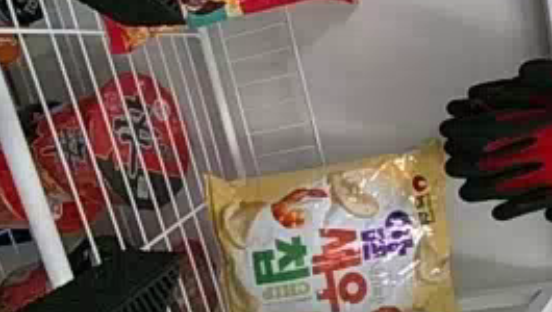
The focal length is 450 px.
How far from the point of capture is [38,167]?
47.3 centimetres

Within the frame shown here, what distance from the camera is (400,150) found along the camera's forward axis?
1.523ft

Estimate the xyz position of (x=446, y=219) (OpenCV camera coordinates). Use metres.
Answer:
(0.174, 0.065, 0.444)

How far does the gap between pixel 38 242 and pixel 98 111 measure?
0.596ft

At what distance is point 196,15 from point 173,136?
18.0 centimetres

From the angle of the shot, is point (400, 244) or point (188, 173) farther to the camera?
point (188, 173)

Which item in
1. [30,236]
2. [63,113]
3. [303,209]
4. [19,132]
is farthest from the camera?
[30,236]

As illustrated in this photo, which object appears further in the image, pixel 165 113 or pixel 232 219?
pixel 165 113

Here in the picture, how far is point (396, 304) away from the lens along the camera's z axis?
43.8 centimetres

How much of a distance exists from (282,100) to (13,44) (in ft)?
0.84

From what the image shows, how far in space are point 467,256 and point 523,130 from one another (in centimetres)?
18.9

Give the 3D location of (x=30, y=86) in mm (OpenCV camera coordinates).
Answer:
(-286, -84, 579)

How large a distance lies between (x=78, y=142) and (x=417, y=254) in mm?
338

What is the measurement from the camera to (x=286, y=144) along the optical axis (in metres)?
0.50

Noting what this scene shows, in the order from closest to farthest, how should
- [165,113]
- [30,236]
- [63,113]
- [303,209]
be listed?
[303,209]
[63,113]
[165,113]
[30,236]

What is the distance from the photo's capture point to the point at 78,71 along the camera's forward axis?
539 millimetres

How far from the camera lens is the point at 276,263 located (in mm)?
429

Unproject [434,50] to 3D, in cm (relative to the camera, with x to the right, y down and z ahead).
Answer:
(15.9, -10.6, 43.2)

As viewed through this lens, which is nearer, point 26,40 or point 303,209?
point 303,209

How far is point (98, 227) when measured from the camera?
1.704ft

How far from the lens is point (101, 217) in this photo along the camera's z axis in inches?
19.82

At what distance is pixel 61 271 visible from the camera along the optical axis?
0.962 feet

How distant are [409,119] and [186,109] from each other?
25.1cm
